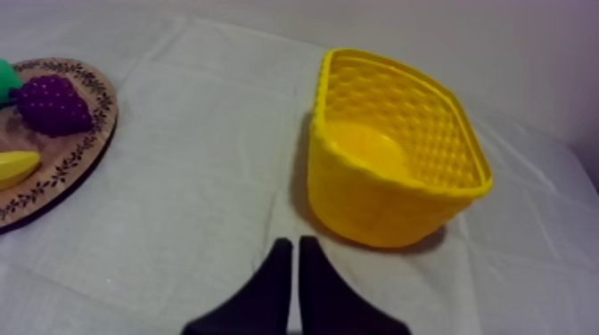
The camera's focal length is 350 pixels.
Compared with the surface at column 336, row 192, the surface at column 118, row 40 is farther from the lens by 183 millimetres.
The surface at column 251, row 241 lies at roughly 303 millimetres from the camera.
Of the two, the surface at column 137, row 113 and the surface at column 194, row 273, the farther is the surface at column 137, row 113.
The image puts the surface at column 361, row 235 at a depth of 315 millimetres.
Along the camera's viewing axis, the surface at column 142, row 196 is 299 millimetres out.
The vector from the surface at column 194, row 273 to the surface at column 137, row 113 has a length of 216 millimetres.
